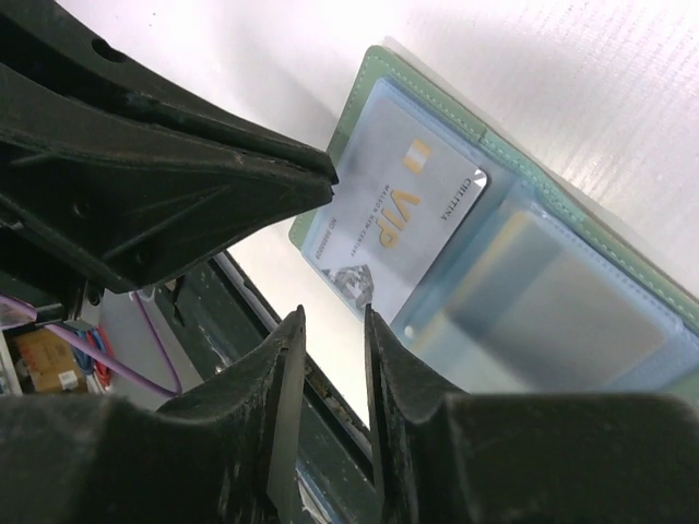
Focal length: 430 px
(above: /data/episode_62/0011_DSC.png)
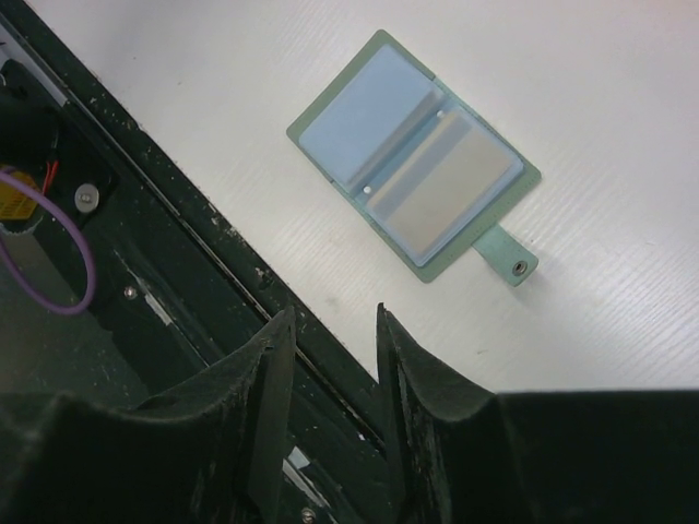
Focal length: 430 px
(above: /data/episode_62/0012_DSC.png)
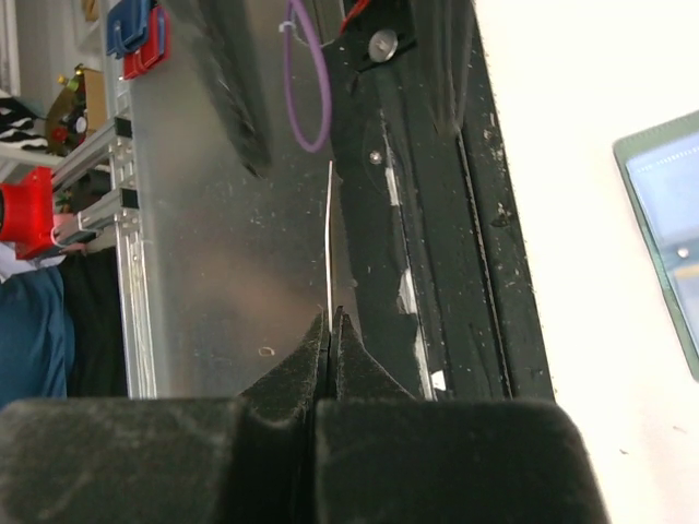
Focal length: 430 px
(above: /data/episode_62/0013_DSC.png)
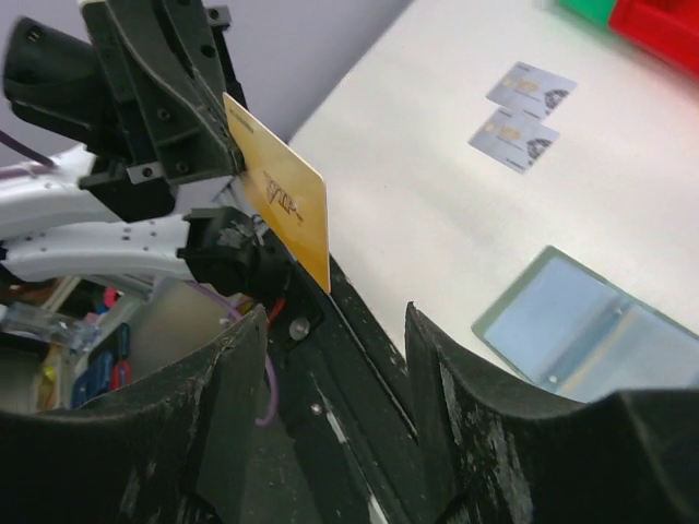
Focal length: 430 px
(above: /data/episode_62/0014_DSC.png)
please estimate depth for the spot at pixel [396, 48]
About 638 mm
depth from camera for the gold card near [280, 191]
About 172 mm
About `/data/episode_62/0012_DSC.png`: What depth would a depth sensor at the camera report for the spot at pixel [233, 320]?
About 350 mm
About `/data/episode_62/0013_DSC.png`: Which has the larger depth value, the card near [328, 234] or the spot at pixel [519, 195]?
The card near [328, 234]
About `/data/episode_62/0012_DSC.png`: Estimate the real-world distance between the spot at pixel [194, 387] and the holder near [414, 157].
About 242 mm
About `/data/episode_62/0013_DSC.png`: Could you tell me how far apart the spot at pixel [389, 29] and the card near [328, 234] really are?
About 196 mm
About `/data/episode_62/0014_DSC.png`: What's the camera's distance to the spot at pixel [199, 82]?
About 216 mm
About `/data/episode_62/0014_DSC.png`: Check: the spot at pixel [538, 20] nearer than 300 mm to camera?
No
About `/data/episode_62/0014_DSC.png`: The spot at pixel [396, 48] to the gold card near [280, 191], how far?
About 559 mm
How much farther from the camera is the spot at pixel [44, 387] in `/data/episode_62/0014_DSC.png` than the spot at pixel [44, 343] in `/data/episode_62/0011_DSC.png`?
334 mm
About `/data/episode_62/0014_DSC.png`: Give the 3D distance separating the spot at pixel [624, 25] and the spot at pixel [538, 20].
About 132 mm
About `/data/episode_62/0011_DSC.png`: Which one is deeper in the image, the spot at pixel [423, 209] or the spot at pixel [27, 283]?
The spot at pixel [423, 209]
